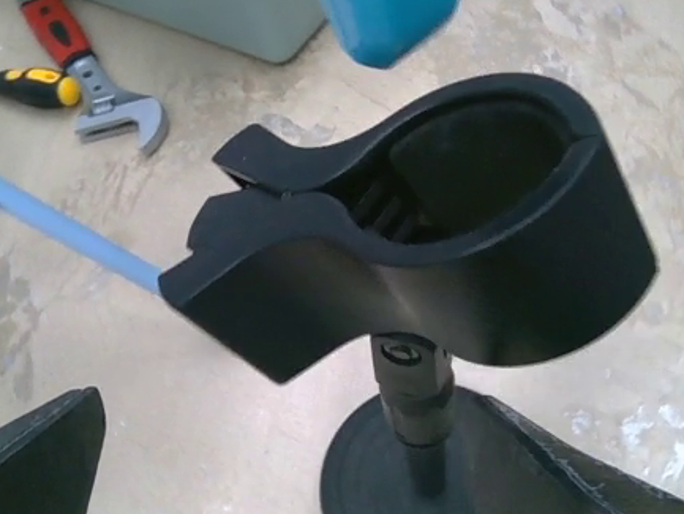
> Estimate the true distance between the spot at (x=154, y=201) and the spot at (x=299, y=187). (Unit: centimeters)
My estimate is 34.4 centimeters.
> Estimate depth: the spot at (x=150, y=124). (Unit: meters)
Roughly 0.489 meters.
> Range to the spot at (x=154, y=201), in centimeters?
It's about 46.7 centimeters away.
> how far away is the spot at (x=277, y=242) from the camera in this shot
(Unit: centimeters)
About 13.7 centimeters from the camera.
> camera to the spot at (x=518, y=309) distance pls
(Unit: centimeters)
The camera is 12.3 centimeters from the spot at (x=518, y=309).
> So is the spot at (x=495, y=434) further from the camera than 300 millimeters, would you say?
no
